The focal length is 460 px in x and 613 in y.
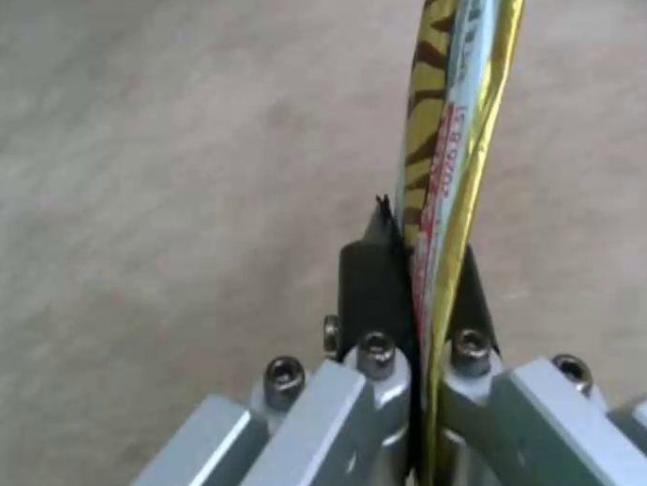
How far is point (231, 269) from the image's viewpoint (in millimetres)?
214

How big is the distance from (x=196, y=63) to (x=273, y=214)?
87mm

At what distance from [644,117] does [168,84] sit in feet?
1.160

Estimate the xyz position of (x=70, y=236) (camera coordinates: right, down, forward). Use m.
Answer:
(-0.108, -0.002, 0.204)

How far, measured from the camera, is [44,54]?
0.242m

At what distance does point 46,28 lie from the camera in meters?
0.250

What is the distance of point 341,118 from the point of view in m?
0.271

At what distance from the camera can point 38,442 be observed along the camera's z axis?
170 mm

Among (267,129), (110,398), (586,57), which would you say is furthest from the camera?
(586,57)

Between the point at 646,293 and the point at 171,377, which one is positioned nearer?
the point at 171,377

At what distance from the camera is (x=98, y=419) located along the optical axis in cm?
17.6

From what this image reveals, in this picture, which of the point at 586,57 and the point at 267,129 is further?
the point at 586,57

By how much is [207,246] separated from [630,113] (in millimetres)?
334

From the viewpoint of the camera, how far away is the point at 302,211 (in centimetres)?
23.6

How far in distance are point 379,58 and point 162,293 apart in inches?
7.19

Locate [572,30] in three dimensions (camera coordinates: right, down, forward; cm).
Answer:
(21.5, -13.7, 38.0)

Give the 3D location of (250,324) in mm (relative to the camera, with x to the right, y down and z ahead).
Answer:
(-31, 26, 204)

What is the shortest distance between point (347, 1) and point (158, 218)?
18.5 centimetres

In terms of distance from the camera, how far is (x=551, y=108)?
325mm

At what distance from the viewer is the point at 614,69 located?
0.371 meters

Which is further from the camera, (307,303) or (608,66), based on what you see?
(608,66)

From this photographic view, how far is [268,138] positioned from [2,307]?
0.130m

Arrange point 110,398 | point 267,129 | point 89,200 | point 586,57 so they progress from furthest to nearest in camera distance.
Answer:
point 586,57 > point 267,129 > point 89,200 > point 110,398
